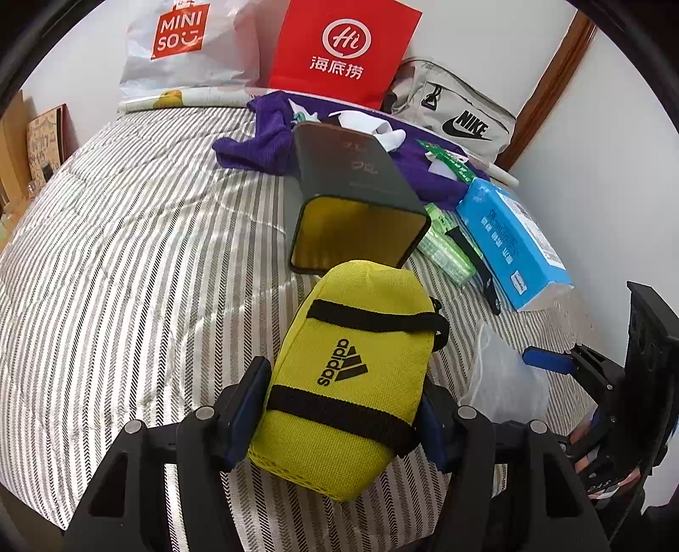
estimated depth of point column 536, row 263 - 0.192 metres.
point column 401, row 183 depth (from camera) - 0.155 metres.
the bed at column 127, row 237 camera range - 0.142 metres.
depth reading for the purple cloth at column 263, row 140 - 0.201 metres.
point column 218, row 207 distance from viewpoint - 0.185 metres.
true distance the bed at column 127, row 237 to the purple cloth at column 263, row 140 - 0.143 metres.
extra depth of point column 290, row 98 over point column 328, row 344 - 0.207 metres.
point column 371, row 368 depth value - 0.094 metres.
